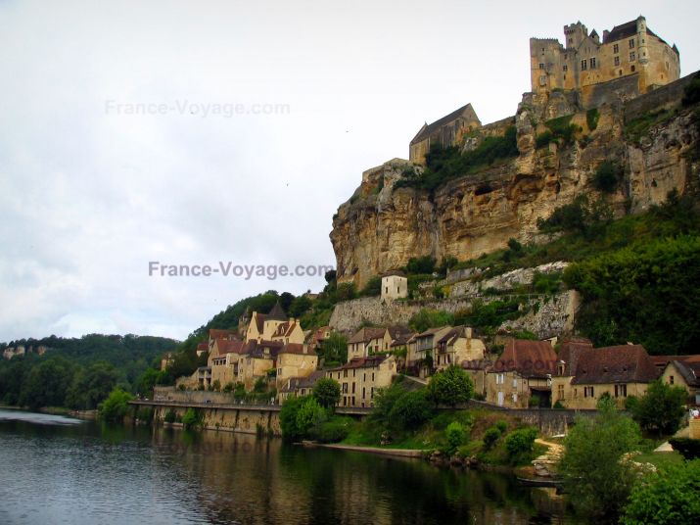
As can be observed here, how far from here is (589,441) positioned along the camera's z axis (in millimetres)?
28078

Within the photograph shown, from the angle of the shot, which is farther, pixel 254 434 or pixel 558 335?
pixel 254 434

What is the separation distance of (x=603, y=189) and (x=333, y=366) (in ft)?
114

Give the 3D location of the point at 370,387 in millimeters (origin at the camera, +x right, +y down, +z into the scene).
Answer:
(1834, 11136, 60656)

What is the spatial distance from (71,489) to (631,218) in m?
54.6

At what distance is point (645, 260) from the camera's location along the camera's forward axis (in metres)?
52.5

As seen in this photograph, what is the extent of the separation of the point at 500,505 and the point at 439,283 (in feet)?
160

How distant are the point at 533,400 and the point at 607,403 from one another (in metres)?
17.0

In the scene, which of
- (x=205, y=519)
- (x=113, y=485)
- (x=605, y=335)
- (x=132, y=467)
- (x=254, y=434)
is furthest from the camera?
(x=254, y=434)

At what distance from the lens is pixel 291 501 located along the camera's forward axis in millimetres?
32500

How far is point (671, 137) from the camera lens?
65.0 meters

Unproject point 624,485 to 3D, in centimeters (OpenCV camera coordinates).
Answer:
(1093, 888, 2711)

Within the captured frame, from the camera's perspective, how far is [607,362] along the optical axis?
45375mm

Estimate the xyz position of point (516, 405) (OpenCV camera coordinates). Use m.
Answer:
(11.90, 10.26, 48.62)

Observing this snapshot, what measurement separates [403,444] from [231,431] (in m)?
27.0

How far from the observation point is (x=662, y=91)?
2950 inches

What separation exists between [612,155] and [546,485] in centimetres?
4760

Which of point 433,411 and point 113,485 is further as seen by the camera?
point 433,411

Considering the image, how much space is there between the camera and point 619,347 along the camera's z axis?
45.8 m

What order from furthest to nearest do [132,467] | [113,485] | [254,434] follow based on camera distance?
[254,434] → [132,467] → [113,485]

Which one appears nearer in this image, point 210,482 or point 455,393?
point 210,482

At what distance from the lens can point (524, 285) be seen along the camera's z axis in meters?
65.8

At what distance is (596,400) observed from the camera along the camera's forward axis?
145ft
